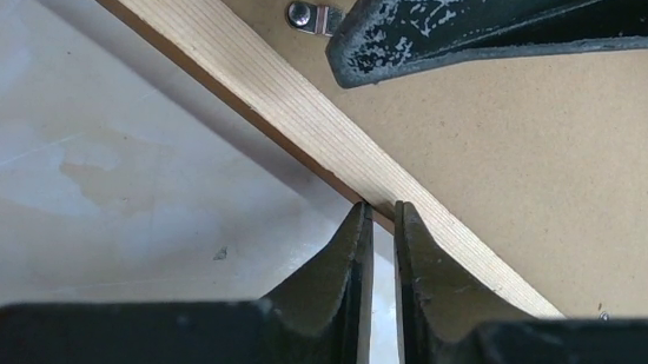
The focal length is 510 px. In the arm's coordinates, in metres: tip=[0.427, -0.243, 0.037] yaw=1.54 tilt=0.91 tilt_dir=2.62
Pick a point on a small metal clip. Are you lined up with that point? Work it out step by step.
Small metal clip: pixel (313, 19)
Where the gripper would land if lowered straight down: (382, 215)
Offset right in the picture ~ -0.021 m
Offset up in the picture ~ 0.054 m
Picture right, in the arm's axes = (cos(yaw), sin(yaw)) = (cos(1.54), sin(1.54)) = (0.031, 1.000)
Picture up, in the arm's axes = (-sin(yaw), cos(yaw)) = (-1.000, 0.031)
Move = offset right * picture right + offset up * picture up = -0.021 * (0.031, 1.000) + 0.054 * (-1.000, 0.031) = (-0.055, -0.019) m
Target = tip + move = (0.427, -0.243) + (-0.055, -0.019) = (0.372, -0.262) m
Distance to move = sqrt((-0.055)**2 + (-0.019)**2) = 0.058 m
Lined up (within 0.02 m)? 0.058 >= 0.02, so no
